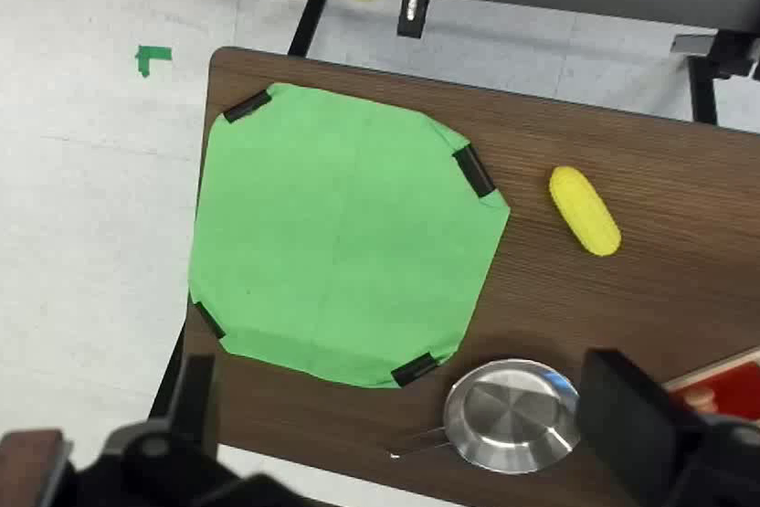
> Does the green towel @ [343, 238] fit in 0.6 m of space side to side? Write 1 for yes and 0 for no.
1
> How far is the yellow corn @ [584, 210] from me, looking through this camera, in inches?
22.6 in
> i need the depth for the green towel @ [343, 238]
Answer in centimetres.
66.2 cm
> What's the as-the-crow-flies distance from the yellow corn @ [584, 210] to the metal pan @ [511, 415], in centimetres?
22.4 cm
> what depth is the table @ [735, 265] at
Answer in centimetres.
59.2 cm
